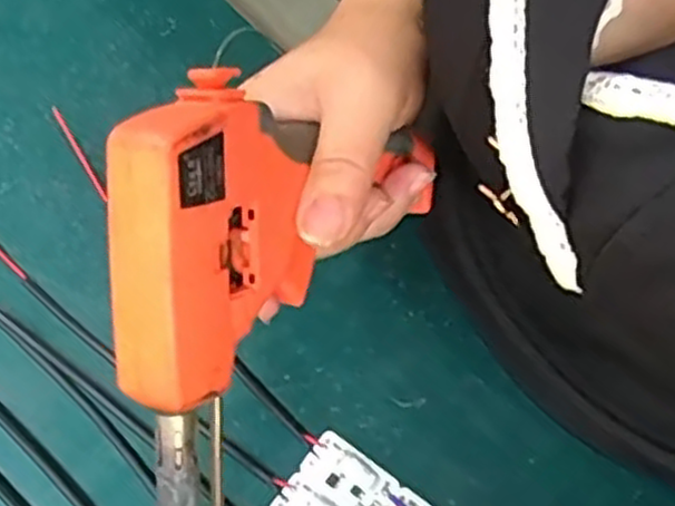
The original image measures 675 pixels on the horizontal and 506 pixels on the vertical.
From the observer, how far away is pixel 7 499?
0.999ft

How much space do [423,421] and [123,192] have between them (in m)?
0.17

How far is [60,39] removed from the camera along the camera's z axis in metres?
0.40

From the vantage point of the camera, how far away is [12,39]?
39.8 cm

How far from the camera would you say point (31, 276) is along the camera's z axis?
34.6 centimetres

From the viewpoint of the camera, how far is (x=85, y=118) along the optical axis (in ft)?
1.24

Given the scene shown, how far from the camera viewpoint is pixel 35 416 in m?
0.32

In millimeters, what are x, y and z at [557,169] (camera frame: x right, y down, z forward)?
(52, -20, 204)

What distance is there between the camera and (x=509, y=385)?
340 mm

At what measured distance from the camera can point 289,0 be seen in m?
1.40

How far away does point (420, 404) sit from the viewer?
1.099 feet

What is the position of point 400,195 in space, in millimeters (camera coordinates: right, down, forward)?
(22, -21, 299)

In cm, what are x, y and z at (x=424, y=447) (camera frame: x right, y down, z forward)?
(3.3, 7.6, 32.8)

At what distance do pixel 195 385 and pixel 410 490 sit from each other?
0.12 metres

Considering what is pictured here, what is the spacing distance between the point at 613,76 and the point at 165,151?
11.1 cm
